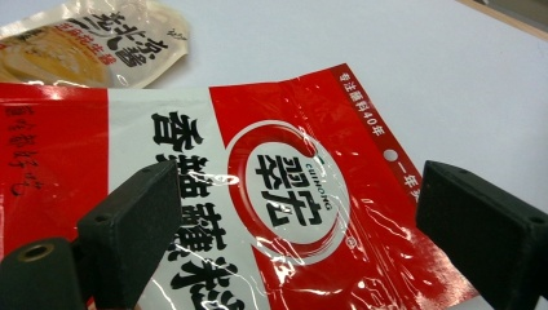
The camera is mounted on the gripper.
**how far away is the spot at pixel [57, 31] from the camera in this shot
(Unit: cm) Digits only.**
16.9

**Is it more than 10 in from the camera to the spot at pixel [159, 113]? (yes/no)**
No.

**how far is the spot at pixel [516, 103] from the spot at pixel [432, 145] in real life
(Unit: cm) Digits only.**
11.0

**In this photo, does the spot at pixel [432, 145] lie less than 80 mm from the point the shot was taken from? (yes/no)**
No.

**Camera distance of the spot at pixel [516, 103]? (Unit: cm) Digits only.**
23.2

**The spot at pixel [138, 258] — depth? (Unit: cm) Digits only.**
6.9

